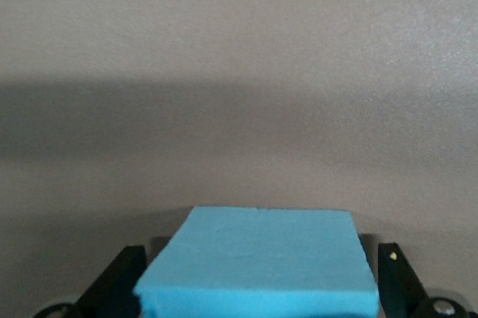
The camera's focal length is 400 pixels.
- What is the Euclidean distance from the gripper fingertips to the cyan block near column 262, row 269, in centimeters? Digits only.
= 5.7
